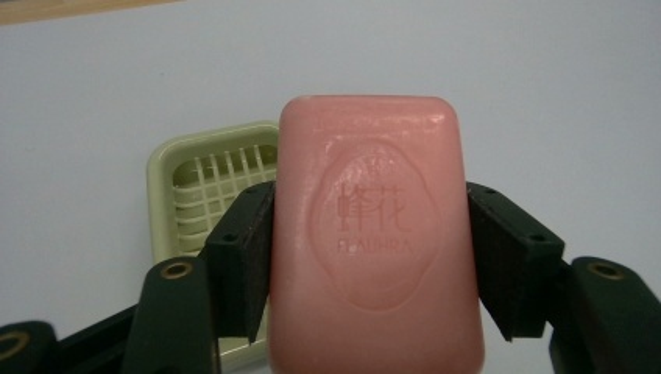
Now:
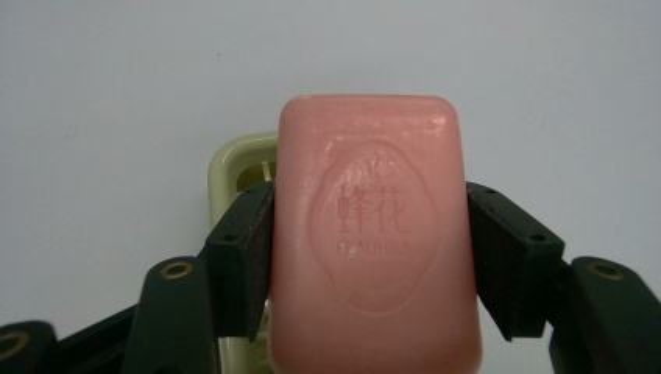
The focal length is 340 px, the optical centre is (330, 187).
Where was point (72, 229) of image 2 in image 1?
[31, 226]
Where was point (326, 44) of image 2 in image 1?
[257, 61]
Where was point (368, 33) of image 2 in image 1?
[294, 50]
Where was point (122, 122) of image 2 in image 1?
[76, 134]
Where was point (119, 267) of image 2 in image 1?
[74, 254]
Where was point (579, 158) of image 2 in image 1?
[467, 144]
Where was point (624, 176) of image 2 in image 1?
[503, 157]
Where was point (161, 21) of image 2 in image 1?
[110, 47]
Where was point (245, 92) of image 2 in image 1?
[185, 105]
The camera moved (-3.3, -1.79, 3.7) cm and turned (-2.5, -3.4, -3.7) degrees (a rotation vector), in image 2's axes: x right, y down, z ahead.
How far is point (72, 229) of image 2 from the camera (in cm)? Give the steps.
Same point in image 1: (31, 226)
Lens distortion: small
Corrected for the turn = (31, 226) rotated by (2.5, 3.4, 3.7) degrees = (64, 192)
Disparity in y = 192 − 229 = -37 px
Pixels from centre = 192 − 187 = 5 px
Depth = (focal length × move down − pixels from centre × move ahead) / disparity = (340 × (-1.79) − 5 × 3.7) / (-37) = (-608.6 − 18.5) / (-37) = -627.1 / (-37) = 16.9 cm
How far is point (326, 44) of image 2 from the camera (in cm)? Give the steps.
Same point in image 1: (257, 61)
Lens distortion: small
Corrected for the turn = (257, 61) rotated by (2.5, 3.4, 3.7) degrees = (286, 41)
Disparity in x = 286 − 326 = -40 px
Pixels from centre = 286 − 330 = -44 px
Depth = (focal length × move right − pixels from centre × move ahead) / disparity = (340 × (-3.3) − (-44) × 3.7) / (-40) = (-1122 − (-162.8)) / (-40) = -959.2 / (-40) = 24.0 cm
